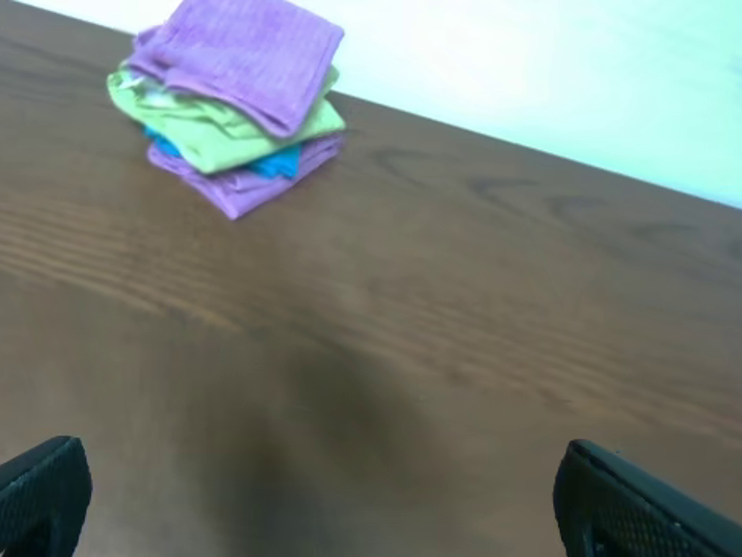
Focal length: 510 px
**Question:** Give the end-effector-frame move to the purple top cloth at x=242, y=52, all three parts.
(A) right by 2 in, down by 2 in, forward by 15 in
(B) right by 2 in, up by 2 in, forward by 15 in
(C) left by 2 in, down by 2 in, forward by 15 in
(D) left by 2 in, up by 2 in, forward by 15 in
**Answer:** (D) left by 2 in, up by 2 in, forward by 15 in

**Question:** Would the gripper have to move left or right to meet the green cloth at x=217, y=139?
(A) left
(B) right
**Answer:** (A) left

**Question:** How much farther forward along the gripper's axis is the green cloth at x=217, y=139 than the fingertips?
(A) 13 in
(B) 8 in
**Answer:** (A) 13 in

